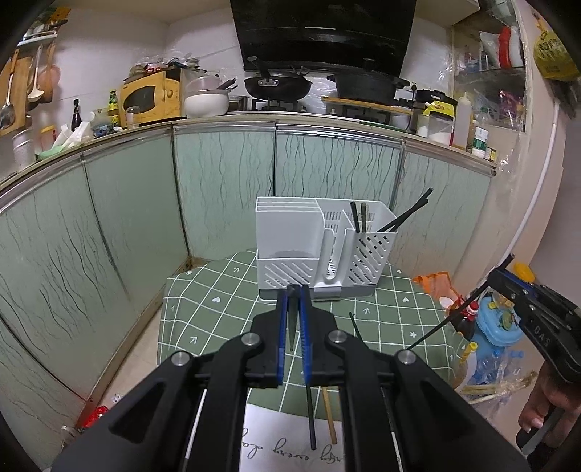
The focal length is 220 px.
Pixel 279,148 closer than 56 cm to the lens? Nope
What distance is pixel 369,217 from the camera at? About 42.8 cm
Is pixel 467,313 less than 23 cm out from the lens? Nope
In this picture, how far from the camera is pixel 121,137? About 51.2 cm
